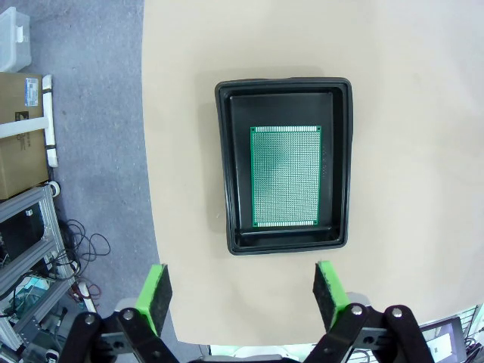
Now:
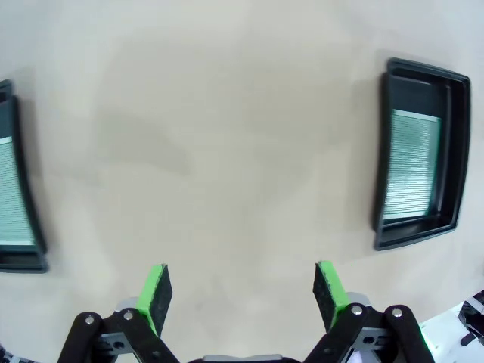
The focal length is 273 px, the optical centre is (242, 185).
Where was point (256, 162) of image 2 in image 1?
[471, 172]
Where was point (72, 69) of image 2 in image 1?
[388, 87]
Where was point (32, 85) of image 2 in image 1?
[353, 88]
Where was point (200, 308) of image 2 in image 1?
[418, 269]
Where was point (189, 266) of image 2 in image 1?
[425, 237]
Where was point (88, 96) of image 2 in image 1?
[399, 112]
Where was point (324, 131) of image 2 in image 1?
out of view
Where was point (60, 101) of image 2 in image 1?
[378, 109]
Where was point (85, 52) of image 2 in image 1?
[398, 78]
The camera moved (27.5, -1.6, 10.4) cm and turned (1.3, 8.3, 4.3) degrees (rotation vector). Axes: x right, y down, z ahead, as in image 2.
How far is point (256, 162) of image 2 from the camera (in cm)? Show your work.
Match in image 1: (471, 172)
Lens distortion: too large to triangulate
Estimated depth ~ 24.2 cm
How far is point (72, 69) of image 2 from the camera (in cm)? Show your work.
Match in image 1: (388, 87)
Lens distortion: too large to triangulate
Estimated depth ~ 19.7 cm
